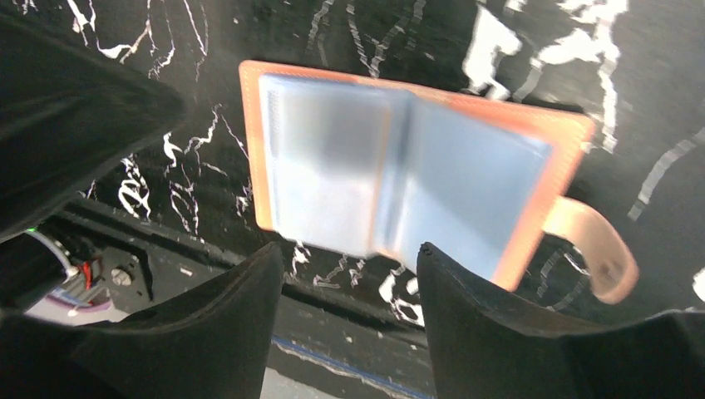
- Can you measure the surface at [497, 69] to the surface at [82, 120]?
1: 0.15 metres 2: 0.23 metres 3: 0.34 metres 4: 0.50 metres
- 1: 0.15 metres
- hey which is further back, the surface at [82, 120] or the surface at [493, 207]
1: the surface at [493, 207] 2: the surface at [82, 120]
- 1: the surface at [493, 207]
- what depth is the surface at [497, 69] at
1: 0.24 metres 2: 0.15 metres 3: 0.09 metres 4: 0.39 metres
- 2: 0.15 metres
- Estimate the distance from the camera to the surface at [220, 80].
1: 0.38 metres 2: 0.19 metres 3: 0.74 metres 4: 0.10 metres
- 2: 0.19 metres
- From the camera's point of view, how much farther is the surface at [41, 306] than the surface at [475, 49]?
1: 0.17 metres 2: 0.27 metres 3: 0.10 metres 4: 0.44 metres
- 2: 0.27 metres
